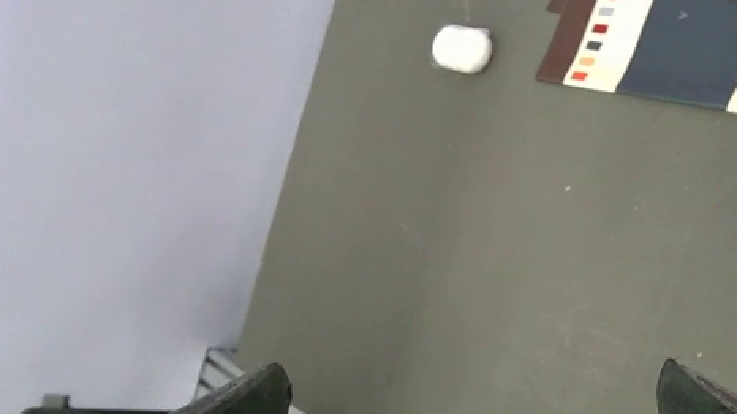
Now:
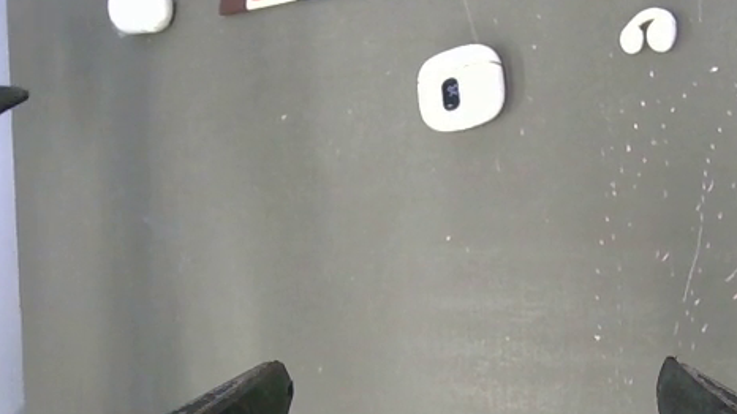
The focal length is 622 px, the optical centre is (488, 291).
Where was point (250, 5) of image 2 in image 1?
[567, 81]
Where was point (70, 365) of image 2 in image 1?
[292, 321]
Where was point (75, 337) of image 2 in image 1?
[304, 299]
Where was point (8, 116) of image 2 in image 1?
[306, 89]
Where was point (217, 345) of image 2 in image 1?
[437, 359]
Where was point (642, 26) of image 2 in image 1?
out of view
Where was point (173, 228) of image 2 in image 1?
[428, 244]
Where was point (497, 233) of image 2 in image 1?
out of view
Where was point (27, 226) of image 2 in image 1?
[291, 191]
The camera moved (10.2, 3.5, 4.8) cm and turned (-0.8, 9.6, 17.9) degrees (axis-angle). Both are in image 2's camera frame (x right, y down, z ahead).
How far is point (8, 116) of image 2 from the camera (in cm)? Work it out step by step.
Match in image 1: (306, 89)
Lens distortion: too large to triangulate
Estimated depth ≈ 65.6 cm
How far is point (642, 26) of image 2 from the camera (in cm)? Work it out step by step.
Match in image 1: out of view, so can't triangulate
Estimated depth ≈ 31.4 cm
